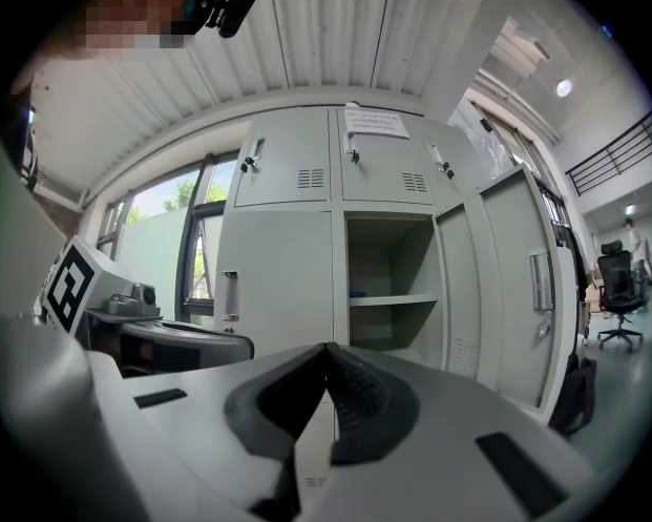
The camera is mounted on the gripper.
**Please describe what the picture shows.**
The picture shows a wide-angle indoor view past dark gripper jaws towards a light grey metal cabinet with one large door standing open, with windows to the left and an office chair in the background to the right.

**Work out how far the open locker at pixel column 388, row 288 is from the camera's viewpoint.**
28.8 inches.

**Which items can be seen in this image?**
A grey metal cabinet with several doors, a black office chair, windows, a dark bag, a railing and a cube bearing a black-and-white pattern are visible.

